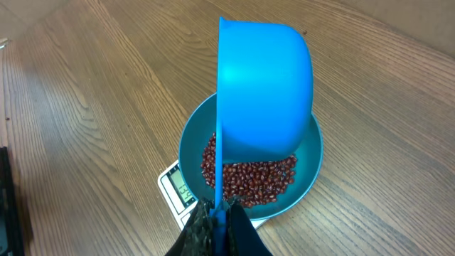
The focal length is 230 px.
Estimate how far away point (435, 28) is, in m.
0.35
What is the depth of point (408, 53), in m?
0.37
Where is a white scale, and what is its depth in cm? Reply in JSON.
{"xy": [180, 200], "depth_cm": 34.9}
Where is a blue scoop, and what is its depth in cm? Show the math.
Pixel: (264, 86)
Opposite edges: (217, 121), (308, 124)
Apparent size = √((308 − 217)² + (124 − 121)²) = 91 px
Real size ≈ 4.2 cm
Distance from the camera = focal length × real size ÷ apparent size = 230 × 4.2 ÷ 91 = 10.6 cm
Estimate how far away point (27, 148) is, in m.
0.50
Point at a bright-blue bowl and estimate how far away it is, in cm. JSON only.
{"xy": [200, 127], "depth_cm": 31.9}
